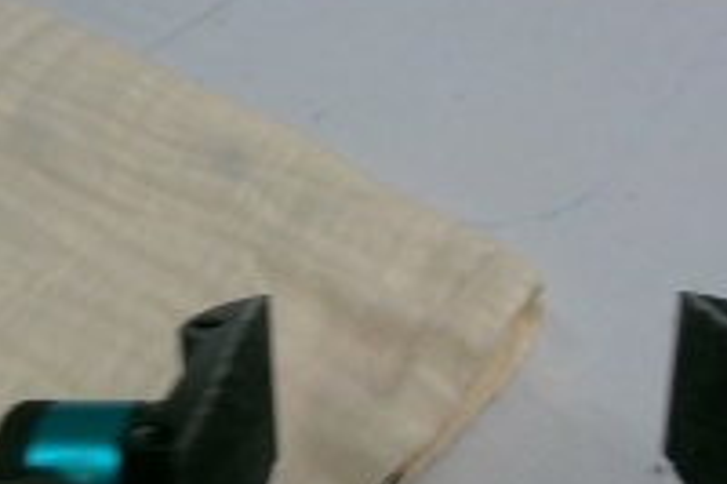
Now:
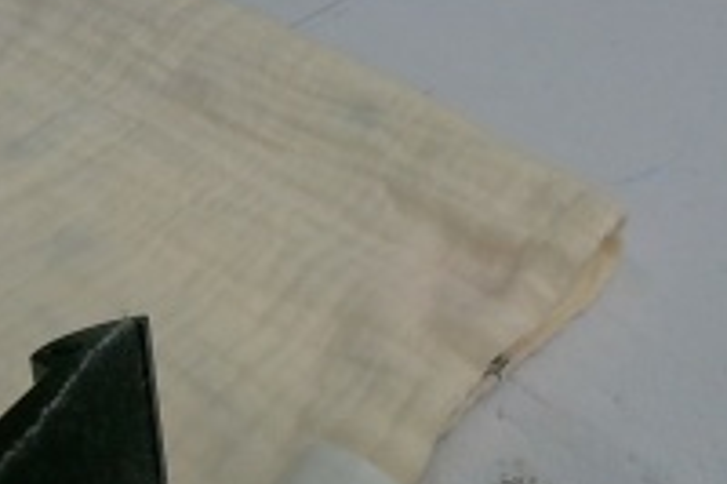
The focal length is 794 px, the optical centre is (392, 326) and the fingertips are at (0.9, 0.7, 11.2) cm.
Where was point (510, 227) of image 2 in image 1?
[401, 305]
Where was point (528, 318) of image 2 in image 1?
[423, 425]
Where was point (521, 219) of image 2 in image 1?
[414, 295]
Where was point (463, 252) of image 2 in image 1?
[347, 338]
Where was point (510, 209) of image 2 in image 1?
[401, 281]
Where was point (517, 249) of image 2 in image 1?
[410, 333]
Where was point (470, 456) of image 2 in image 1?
out of view
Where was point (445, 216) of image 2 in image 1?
[324, 293]
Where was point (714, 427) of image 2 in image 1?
out of view
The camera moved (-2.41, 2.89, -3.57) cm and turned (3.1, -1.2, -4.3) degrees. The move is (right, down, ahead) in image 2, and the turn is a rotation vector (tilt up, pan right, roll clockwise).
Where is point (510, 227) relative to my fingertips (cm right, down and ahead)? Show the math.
Match in image 1: (401, 305)
Lens distortion: small
With the camera's turn undone = (401, 305) rotated by (-3.1, 1.2, 4.3) degrees = (418, 349)
Disparity in y = 349 - 227 = 122 px
Pixels from centre = 349 - 326 = 23 px
Depth = (focal length × move down - pixels from centre × move ahead) / disparity = (794 × 2.89 - 23 × (-3.57)) / 122 = (2294.66 - (-82.11)) / 122 = 2376.77 / 122 = 19.5 cm
Right of the camera = (x - centre x) × depth / focal length = (510 - 392) × 19.5 / 794 = 2.9 cm
Down from the camera = (y - centre y) × depth / focal length = (227 - 326) × 19.5 / 794 = -2.4 cm
From the fingertips = (right, down, depth) - fingertips = (2.9, -2.4, 19.5) - (0.9, 0.7, 11.2) = (2.0, -3.1, 8.3) cm
Between the fingers? no
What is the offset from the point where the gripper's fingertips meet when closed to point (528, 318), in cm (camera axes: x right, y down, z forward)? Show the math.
Match in image 1: (423, 425)
Lens distortion: small
With the camera's turn undone = (423, 425) rotated by (-3.1, 1.2, 4.3) degrees = (431, 472)
Disparity in y = 472 - 318 = 154 px
Pixels from centre = 472 - 326 = 146 px
Depth = (focal length × move down - pixels from centre × move ahead) / disparity = (794 × 2.89 - 146 × (-3.57)) / 154 = (2294.66 - (-521.22)) / 154 = 2815.88 / 154 = 18.3 cm
Right of the camera = (x - centre x) × depth / focal length = (528 - 392) × 18.3 / 794 = 3.1 cm
Down from the camera = (y - centre y) × depth / focal length = (318 - 326) × 18.3 / 794 = -0.2 cm
From the fingertips = (right, down, depth) - fingertips = (3.1, -0.2, 18.3) - (0.9, 0.7, 11.2) = (2.2, -0.9, 7.1) cm
Between the fingers? no
